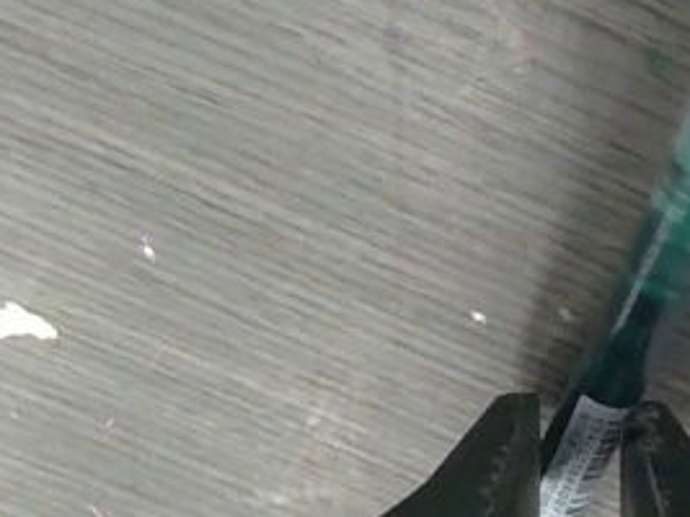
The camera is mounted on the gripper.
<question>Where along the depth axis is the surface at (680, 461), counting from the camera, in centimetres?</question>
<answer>11.1 cm.</answer>
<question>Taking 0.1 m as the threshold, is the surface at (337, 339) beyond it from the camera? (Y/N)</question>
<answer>Y.</answer>
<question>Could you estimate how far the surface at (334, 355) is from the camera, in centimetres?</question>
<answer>15.8 cm.</answer>
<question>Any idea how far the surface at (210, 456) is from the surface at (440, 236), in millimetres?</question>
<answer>57 mm.</answer>
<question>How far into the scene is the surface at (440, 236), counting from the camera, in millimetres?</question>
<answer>141 mm.</answer>
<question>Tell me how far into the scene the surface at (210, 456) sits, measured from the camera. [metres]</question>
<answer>0.176 m.</answer>
